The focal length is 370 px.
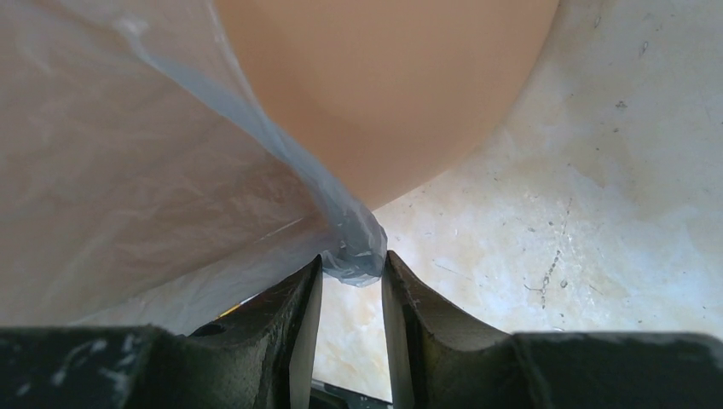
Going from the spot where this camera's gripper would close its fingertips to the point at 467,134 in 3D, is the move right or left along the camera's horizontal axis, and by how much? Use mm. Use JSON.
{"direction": "right", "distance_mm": 54}

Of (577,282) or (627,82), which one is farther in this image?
(577,282)

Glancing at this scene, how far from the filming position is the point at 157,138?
184 millimetres

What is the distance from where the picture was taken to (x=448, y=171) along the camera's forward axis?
0.193m

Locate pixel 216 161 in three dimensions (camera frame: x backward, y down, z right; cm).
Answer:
(-18.1, -2.2, -7.2)

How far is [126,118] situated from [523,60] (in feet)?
0.618

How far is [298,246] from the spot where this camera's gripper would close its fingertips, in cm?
2.6

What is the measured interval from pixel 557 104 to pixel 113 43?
20.8 cm

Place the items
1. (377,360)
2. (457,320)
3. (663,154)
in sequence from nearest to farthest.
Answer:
(457,320)
(663,154)
(377,360)

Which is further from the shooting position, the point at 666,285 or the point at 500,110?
the point at 500,110

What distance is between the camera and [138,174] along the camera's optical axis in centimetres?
18.2

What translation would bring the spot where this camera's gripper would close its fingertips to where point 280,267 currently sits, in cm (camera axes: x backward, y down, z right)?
(-1.1, 0.6, -3.2)

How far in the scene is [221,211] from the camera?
7.02 inches

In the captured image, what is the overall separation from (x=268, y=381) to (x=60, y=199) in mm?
176

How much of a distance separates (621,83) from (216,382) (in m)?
0.147

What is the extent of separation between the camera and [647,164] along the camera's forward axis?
0.126 meters

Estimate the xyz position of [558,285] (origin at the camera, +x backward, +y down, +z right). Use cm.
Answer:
(-16.4, 3.5, 8.8)

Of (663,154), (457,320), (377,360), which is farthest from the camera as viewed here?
(377,360)

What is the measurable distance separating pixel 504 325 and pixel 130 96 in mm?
227

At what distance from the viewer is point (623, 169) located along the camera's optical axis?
132mm

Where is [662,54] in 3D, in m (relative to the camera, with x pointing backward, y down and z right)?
(-0.115, -0.048, 0.094)

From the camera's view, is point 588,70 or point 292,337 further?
point 588,70

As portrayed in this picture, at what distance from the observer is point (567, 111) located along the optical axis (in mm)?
140

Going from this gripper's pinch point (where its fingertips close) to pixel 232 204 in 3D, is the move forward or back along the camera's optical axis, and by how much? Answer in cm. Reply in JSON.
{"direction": "forward", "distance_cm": 2.9}

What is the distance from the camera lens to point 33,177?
0.569ft

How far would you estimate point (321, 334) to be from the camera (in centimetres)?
38.3

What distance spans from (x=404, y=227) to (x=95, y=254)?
0.538ft
